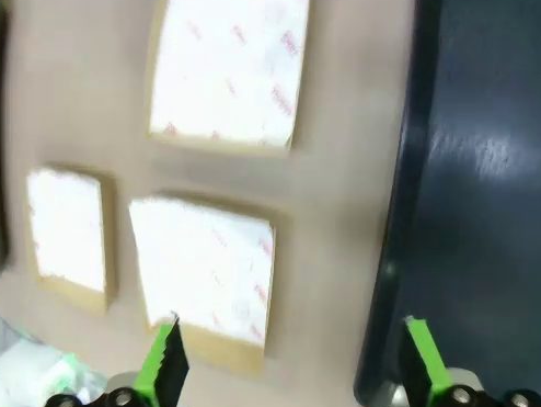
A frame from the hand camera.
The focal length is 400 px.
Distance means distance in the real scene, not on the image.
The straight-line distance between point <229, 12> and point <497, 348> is 36.0 cm.
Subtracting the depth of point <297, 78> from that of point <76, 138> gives 9.3 cm.
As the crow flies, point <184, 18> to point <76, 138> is 17.7 cm.
